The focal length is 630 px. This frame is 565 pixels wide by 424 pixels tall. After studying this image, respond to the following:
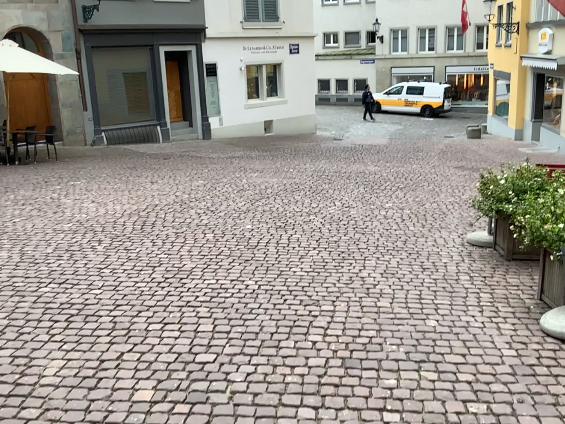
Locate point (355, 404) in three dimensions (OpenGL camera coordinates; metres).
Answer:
(0.36, -0.96, -3.14)

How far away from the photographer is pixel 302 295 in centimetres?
488

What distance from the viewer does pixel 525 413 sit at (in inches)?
119

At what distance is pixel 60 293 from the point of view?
4980mm

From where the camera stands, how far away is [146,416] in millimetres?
3012

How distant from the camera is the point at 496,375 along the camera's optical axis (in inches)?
136

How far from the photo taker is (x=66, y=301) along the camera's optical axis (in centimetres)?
475

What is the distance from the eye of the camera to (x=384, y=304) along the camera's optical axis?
469 centimetres

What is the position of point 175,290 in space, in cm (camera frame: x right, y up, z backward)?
(-84, -62, -501)

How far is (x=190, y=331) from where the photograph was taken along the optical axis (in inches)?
163

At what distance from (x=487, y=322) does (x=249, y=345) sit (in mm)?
1672

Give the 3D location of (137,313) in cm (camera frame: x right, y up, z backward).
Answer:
(-102, -71, -447)

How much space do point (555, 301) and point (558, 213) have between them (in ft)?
2.05

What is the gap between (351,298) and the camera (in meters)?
4.82
